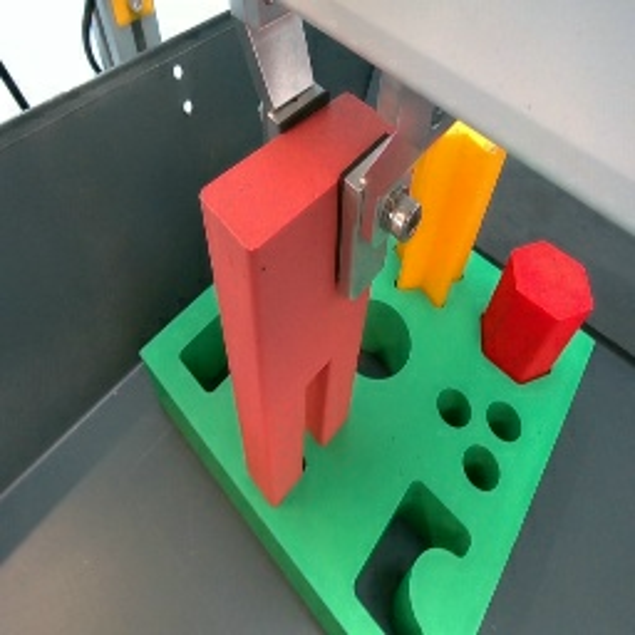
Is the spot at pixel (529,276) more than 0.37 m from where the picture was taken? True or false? false
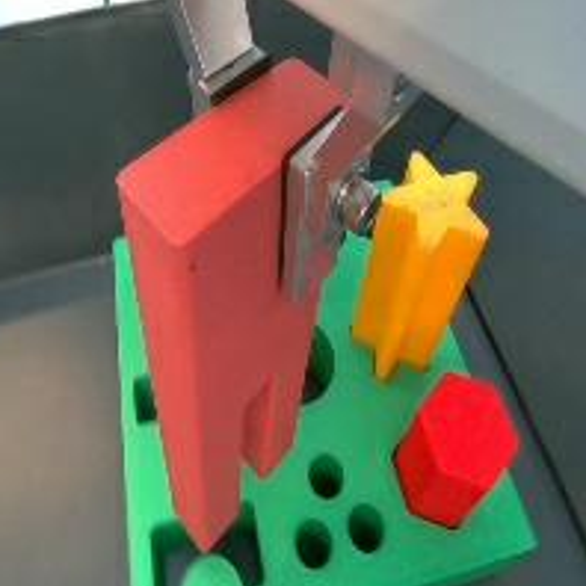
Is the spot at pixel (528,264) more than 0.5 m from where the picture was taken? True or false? false
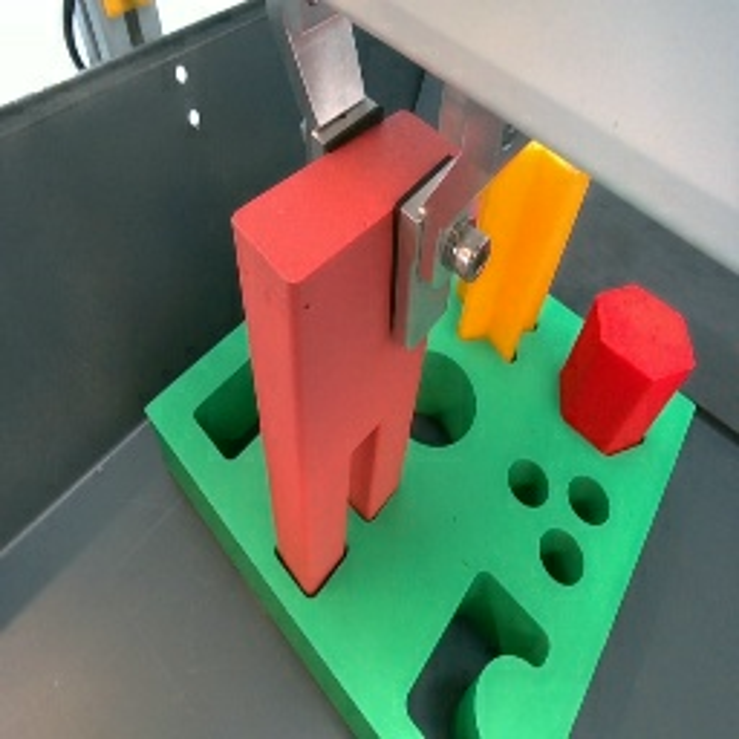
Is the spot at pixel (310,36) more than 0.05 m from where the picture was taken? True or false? true
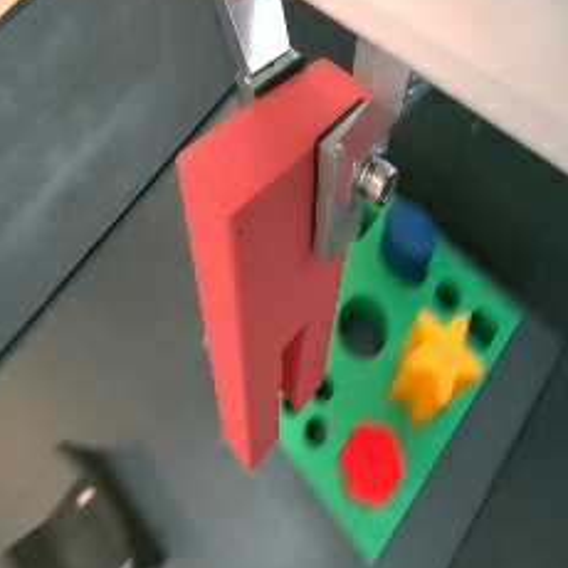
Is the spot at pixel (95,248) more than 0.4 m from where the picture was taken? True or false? true
